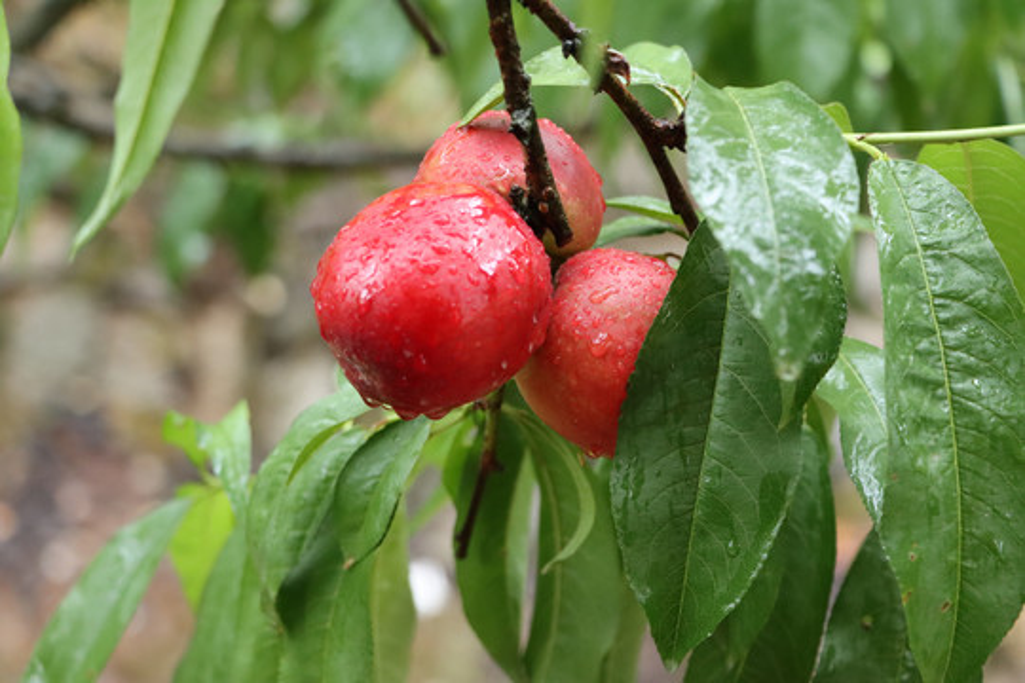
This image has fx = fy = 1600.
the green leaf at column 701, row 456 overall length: 0.111 metres
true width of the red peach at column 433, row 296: 0.058 metres
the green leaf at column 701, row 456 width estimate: 0.047 metres
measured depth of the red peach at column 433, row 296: 0.390 metres
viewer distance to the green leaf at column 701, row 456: 0.412 metres
